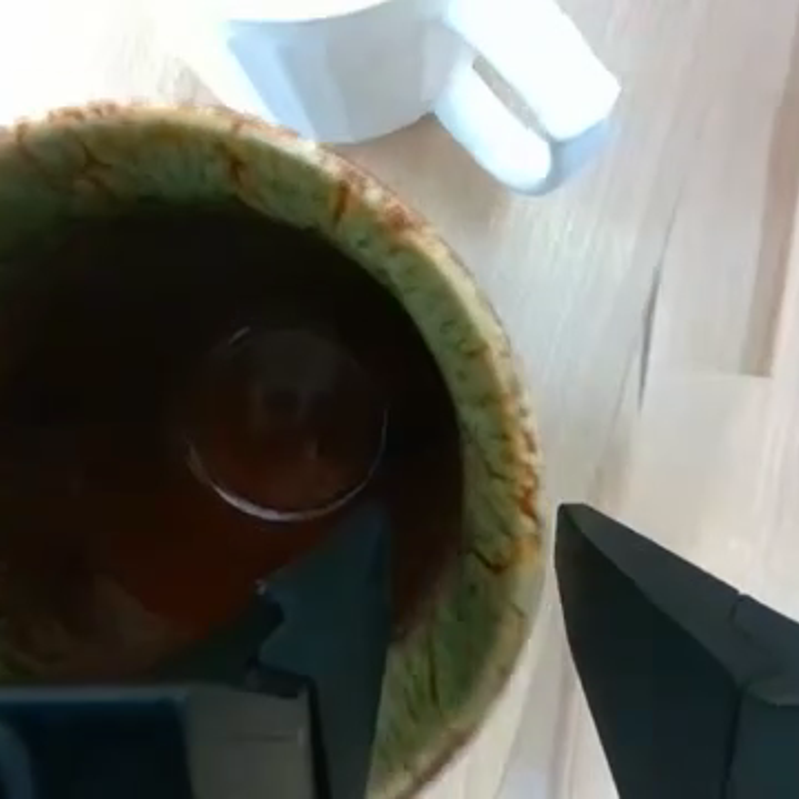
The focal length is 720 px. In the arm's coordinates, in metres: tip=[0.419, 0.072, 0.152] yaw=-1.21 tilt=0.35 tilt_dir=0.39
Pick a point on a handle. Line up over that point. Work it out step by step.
Handle: pixel (569, 114)
Going straight down, the gripper lands at: (477, 531)
Offset right in the image ≈ 0.017 m
Offset up in the image ≈ 0.071 m
Image right, in the arm's axes = (cos(yaw), sin(yaw)) = (cos(-1.21), sin(-1.21)) = (0.353, -0.936)
Image up, in the arm's axes = (-sin(yaw), cos(yaw)) = (0.936, 0.353)
Move = offset right * image right + offset up * image up = 0.017 * (0.353, -0.936) + 0.071 * (0.936, 0.353) = (0.072, 0.009) m
New position = tip + move = (0.419, 0.072) + (0.072, 0.009) = (0.491, 0.081) m
Distance to move = sqrt(0.072^2 + 0.009^2) = 0.073 m
Lined up before moving (within 0.02 m)? 0.073 >= 0.02, so no
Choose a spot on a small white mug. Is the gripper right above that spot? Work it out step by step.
Small white mug: pixel (338, 67)
Going straight down, the gripper lands at: (477, 531)
Offset right in the image ≈ -0.024 m
Offset up in the image ≈ 0.082 m
Image right, in the arm's axes = (cos(yaw), sin(yaw)) = (cos(-1.21), sin(-1.21)) = (0.353, -0.936)
Image up, in the arm's axes = (-sin(yaw), cos(yaw)) = (0.936, 0.353)
Move = offset right * image right + offset up * image up = -0.024 * (0.353, -0.936) + 0.082 * (0.936, 0.353) = (0.068, 0.051) m
New position = tip + move = (0.419, 0.072) + (0.068, 0.051) = (0.487, 0.123) m
Distance to move = sqrt(0.068^2 + 0.051^2) = 0.085 m
Lined up (within 0.02 m)? 0.085 >= 0.02, so no
